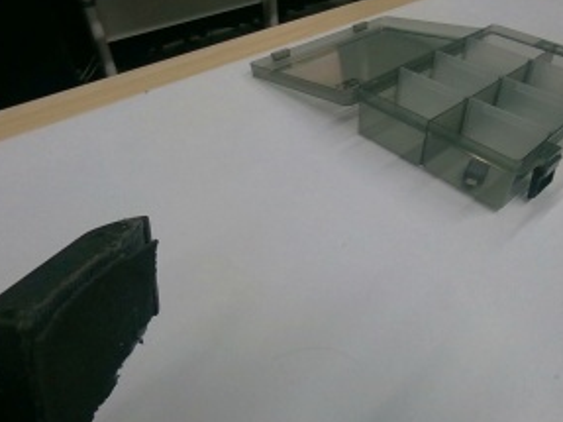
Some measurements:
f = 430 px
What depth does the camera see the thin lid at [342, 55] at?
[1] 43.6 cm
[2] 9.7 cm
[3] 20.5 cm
1
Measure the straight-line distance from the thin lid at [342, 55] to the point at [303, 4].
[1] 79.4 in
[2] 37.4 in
1
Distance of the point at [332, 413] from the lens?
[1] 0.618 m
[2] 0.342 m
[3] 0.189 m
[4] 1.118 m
3
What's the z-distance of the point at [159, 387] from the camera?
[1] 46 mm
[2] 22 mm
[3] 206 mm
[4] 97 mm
3
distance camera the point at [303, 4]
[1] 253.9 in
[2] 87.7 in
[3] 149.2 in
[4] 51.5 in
2
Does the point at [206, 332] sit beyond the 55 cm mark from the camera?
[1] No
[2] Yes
1
